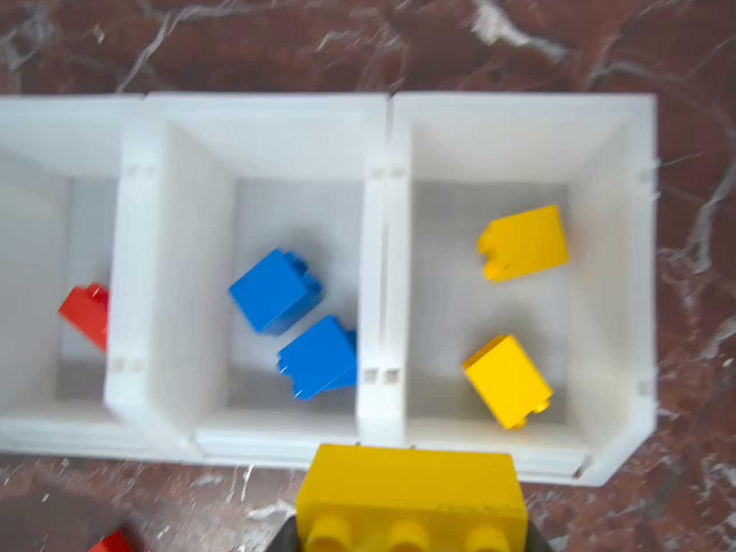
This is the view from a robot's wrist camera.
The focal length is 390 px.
Does the small yellow lego at [515, 392] fall short of being as far from the camera as the small yellow brick at [412, 521]? Format: JSON Answer: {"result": "no"}
To look directly at the small yellow lego at [515, 392], should a person facing the camera head-on turn left or right? Format: JSON Answer: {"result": "left"}
Assuming grippers parked at each side edge of the image and the closer one picks things up, will the left gripper pick up the small yellow lego at [515, 392]? Format: JSON Answer: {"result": "no"}
